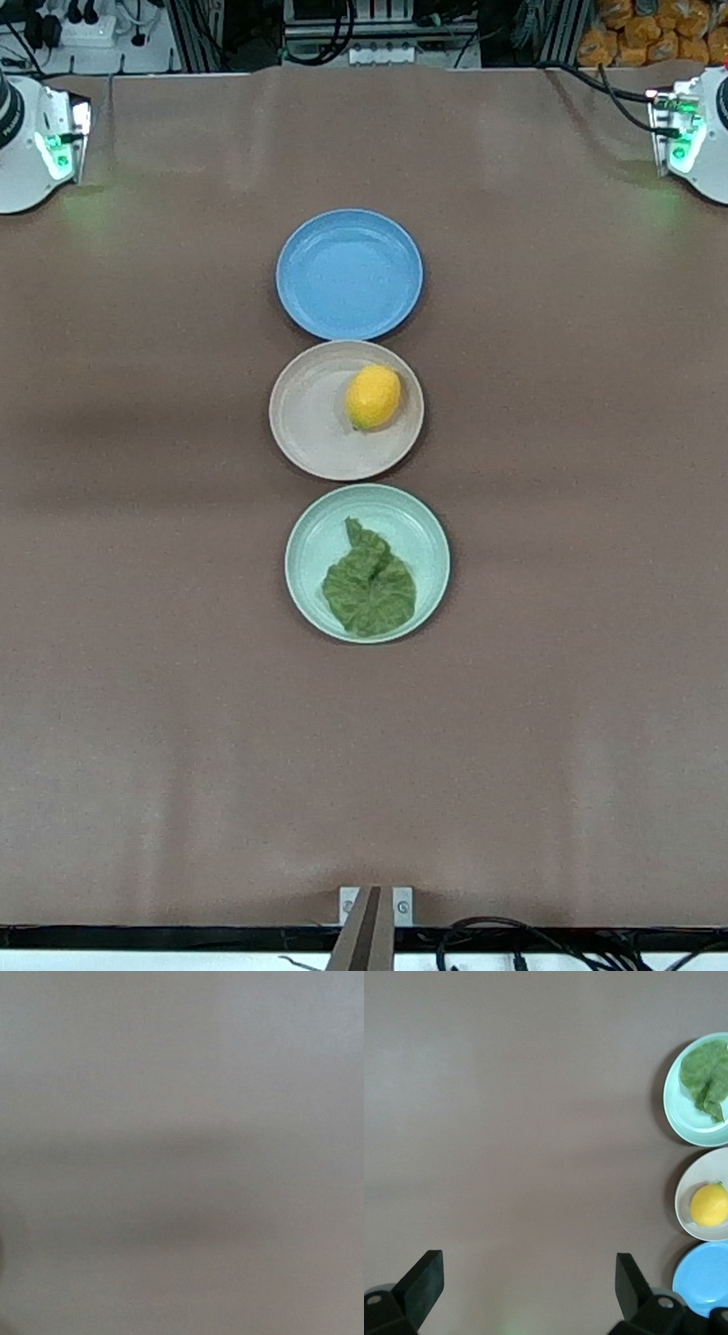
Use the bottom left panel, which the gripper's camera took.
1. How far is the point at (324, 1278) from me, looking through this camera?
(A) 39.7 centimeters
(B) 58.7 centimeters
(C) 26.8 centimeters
B
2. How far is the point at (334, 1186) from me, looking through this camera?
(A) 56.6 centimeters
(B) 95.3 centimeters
A
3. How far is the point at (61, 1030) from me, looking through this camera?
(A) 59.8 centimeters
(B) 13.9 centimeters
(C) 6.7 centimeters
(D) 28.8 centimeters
A
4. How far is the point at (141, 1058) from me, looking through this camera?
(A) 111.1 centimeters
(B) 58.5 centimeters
B
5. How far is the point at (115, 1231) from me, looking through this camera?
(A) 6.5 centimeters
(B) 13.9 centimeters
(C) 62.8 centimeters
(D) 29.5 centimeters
C
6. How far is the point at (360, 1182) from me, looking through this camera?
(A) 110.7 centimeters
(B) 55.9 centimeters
B
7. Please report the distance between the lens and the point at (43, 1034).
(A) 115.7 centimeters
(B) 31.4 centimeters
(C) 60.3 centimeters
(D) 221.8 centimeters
C
